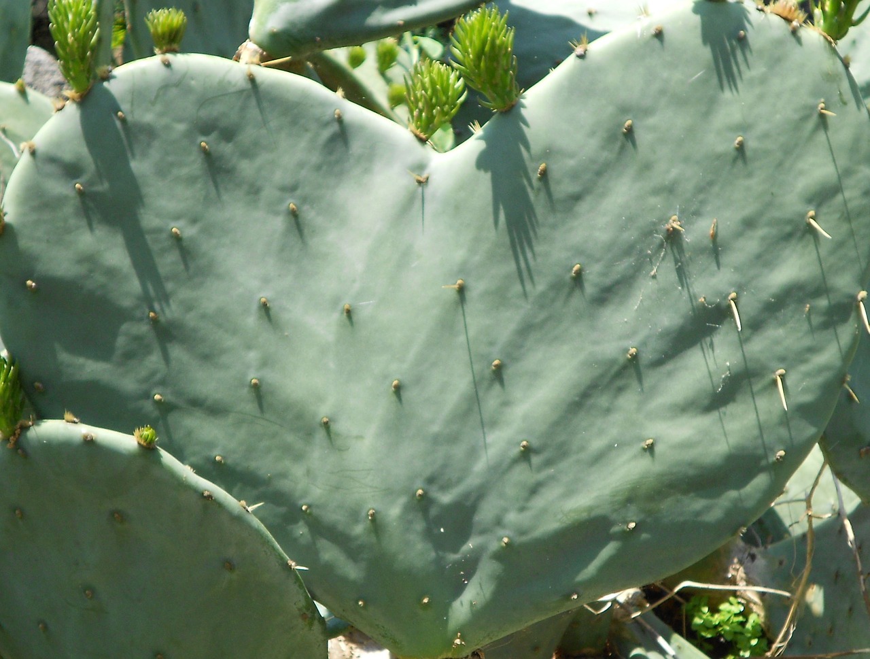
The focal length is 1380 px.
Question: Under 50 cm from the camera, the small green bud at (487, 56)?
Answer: No

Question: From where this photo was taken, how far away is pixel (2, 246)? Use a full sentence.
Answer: Pixel (2, 246) appears at a camera distance of 62.9 cm.

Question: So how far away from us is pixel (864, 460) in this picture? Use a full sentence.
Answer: Seen from the camera, pixel (864, 460) lies at a depth of 71.1 cm.

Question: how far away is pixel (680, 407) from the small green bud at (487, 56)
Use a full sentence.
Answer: The small green bud at (487, 56) and pixel (680, 407) sit about 18.0 cm from each other.

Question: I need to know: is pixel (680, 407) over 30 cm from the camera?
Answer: Yes

